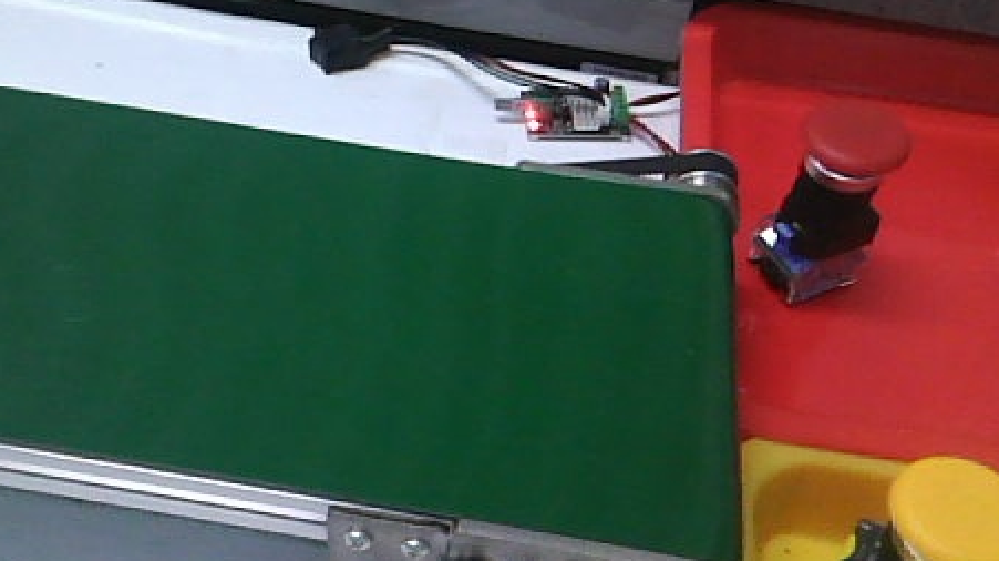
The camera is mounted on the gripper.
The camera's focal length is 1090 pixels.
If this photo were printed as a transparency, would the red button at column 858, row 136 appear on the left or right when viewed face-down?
left
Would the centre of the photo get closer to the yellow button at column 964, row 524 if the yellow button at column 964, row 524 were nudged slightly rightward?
no
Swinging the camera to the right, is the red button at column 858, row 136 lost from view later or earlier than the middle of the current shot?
later
